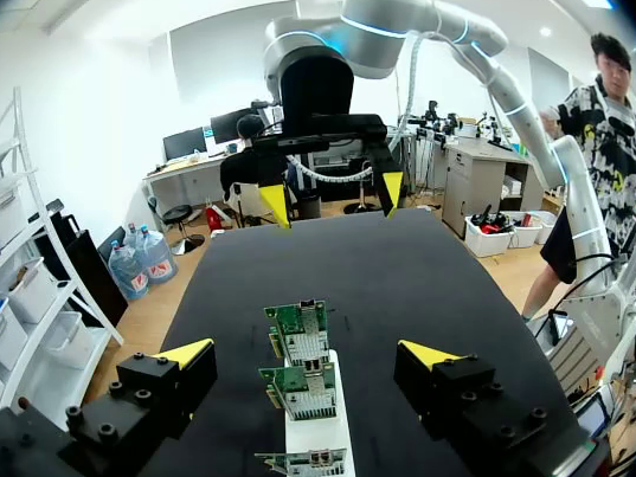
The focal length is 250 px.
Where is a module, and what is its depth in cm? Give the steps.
Position in the image: (299, 330)
Endpoints: (269, 338), (326, 330)
Span in the image = sqrt((326 - 269)^2 + (338 - 330)^2) = 58 px
Physical span: about 6.8 cm
Distance = focal length * physical span / span in the image = 250 * 6.8 / 58 = 29.3 cm
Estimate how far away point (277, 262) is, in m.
0.591
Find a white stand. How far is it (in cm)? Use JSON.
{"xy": [322, 433], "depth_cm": 25.4}
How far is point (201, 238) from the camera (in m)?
2.407
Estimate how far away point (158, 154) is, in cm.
257.9
